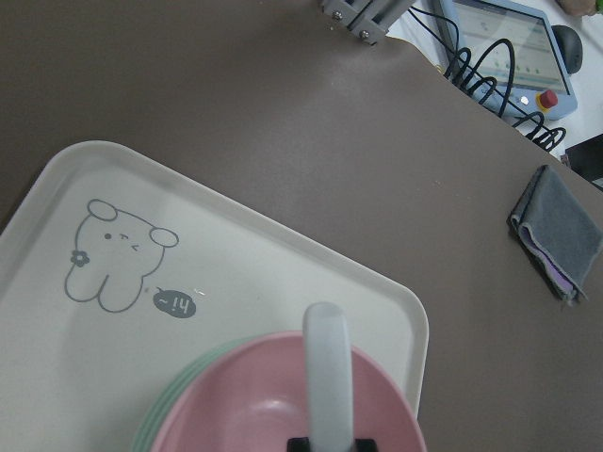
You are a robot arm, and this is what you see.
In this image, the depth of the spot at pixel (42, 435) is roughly 23.2 cm.
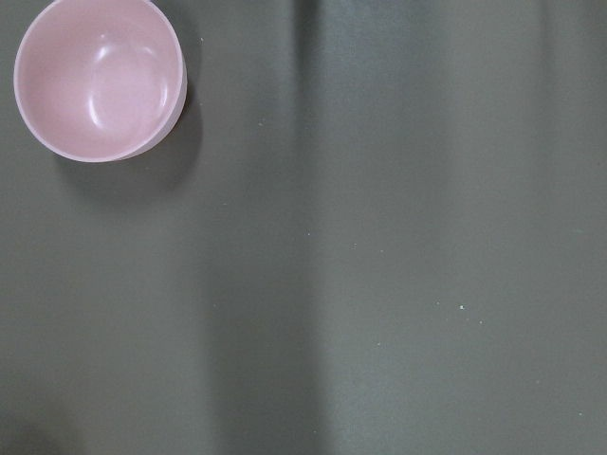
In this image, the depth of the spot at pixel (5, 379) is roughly 38.9 cm.
